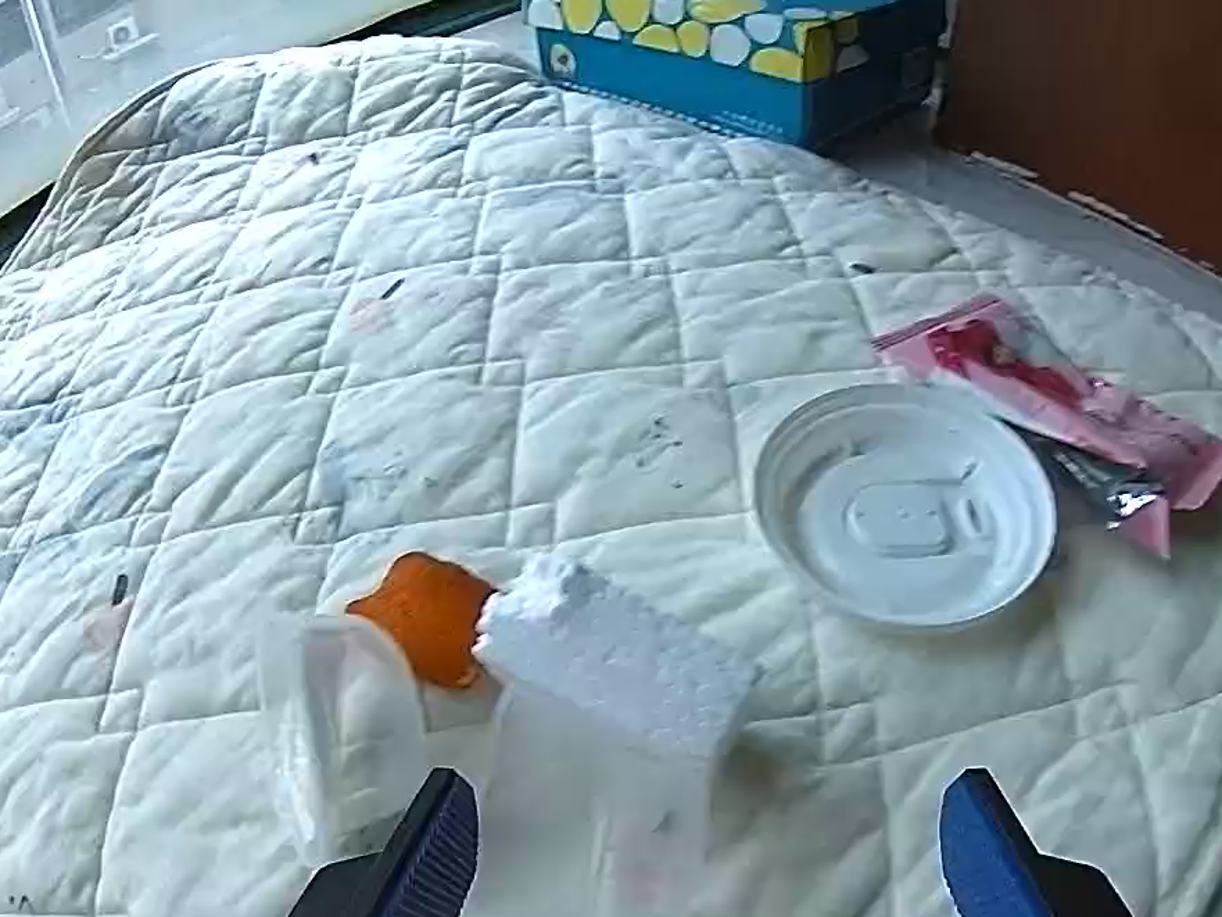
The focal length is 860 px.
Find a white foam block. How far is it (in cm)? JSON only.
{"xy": [569, 633], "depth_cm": 18.1}
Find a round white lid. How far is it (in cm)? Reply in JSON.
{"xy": [900, 502], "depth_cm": 27.1}
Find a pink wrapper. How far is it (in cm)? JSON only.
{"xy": [978, 346], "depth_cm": 30.0}
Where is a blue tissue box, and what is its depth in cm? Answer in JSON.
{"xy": [746, 39], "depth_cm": 38.4}
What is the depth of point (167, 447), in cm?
30.2
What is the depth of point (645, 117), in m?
0.46
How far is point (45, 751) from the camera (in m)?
0.22
